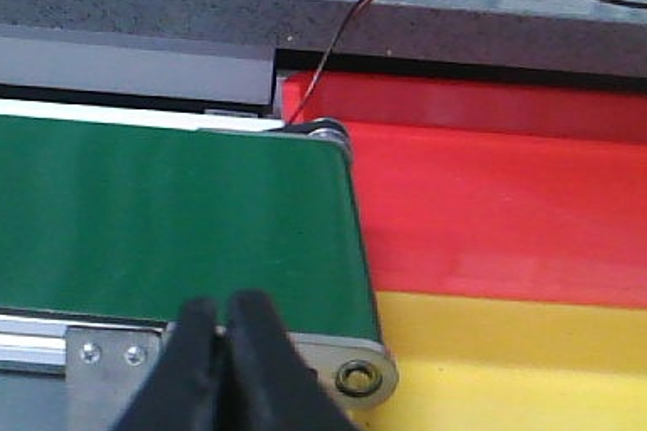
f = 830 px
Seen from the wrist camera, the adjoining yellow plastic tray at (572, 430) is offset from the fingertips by 14.2 centimetres to the right.
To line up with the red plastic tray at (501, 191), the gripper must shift right.
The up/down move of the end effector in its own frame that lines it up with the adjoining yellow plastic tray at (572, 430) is 16.5 centimetres down.
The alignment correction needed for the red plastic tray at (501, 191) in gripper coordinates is 17.4 centimetres to the right and 14.8 centimetres down.
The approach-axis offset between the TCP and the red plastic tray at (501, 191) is 38.4 centimetres.
